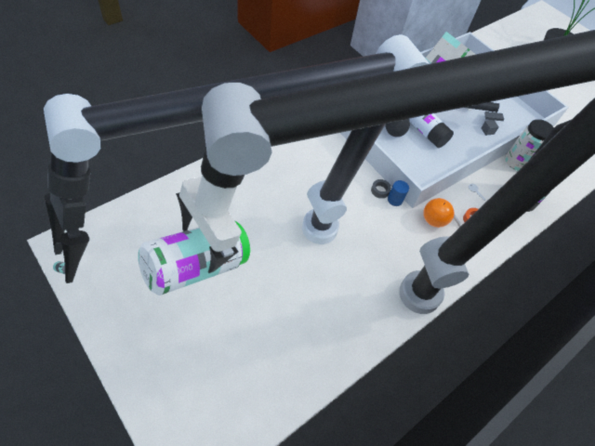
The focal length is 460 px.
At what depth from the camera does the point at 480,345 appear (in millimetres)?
1743

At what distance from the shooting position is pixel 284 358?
935 millimetres

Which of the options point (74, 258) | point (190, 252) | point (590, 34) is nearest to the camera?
point (590, 34)

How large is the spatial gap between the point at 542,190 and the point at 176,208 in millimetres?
781

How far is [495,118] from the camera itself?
4.382 feet

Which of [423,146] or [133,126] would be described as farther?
[423,146]

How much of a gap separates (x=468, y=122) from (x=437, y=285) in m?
0.672

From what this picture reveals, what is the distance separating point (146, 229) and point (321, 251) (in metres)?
0.409

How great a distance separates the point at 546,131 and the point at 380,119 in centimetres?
86.8

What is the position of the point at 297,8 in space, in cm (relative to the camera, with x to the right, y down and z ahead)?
(0.2, -115.0, 247.3)

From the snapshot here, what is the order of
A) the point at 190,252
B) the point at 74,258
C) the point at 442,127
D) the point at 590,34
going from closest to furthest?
the point at 590,34 → the point at 190,252 → the point at 74,258 → the point at 442,127

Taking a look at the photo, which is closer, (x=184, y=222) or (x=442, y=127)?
(x=184, y=222)

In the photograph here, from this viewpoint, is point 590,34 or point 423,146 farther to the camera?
point 423,146

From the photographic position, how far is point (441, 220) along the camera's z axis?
43.49 inches

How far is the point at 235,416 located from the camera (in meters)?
0.866

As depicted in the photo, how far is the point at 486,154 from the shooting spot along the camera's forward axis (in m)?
1.210

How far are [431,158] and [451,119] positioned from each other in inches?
7.18

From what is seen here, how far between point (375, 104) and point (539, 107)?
114.3cm

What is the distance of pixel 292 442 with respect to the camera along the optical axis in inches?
58.93

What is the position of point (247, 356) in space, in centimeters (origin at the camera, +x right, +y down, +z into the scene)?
(-10.0, 26.9, 93.0)

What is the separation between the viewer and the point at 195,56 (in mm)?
2506

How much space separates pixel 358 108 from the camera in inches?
19.85

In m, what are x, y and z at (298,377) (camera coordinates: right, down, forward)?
(0.003, 0.308, 0.916)
